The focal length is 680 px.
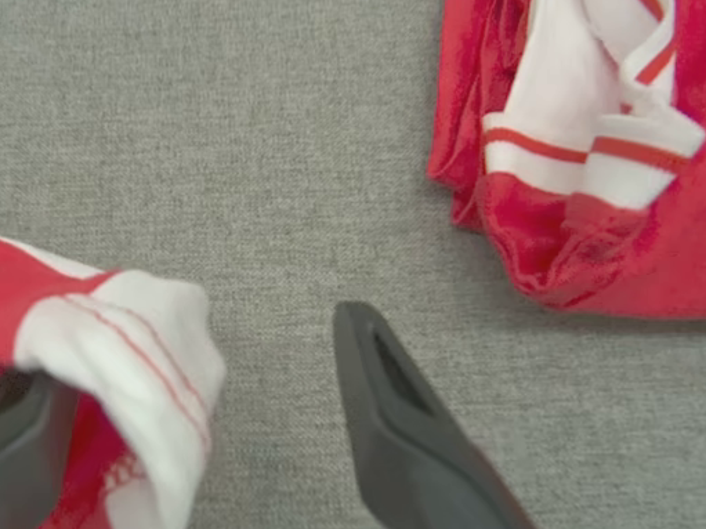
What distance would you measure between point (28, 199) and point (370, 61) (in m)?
0.10

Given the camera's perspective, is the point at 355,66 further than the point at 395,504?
Yes

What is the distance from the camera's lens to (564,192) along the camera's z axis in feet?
0.55

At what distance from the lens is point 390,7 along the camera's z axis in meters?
0.21

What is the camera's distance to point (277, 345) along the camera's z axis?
0.16 m

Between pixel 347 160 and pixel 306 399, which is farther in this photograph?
pixel 347 160

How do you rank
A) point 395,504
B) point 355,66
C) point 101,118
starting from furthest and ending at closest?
1. point 355,66
2. point 101,118
3. point 395,504

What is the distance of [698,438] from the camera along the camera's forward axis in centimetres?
17.4

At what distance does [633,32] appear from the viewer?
7.14 inches

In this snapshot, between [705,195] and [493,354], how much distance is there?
2.12 inches

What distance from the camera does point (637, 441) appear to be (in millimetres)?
171

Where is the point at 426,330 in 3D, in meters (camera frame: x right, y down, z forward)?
(0.017, 0.016, 0.172)

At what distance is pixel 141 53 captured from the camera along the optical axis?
0.19 meters

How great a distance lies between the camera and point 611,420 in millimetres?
172

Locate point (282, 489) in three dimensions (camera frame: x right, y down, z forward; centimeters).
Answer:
(-1.5, 5.0, 15.1)

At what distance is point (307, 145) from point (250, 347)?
5.9cm

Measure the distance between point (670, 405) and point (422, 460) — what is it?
0.372 ft
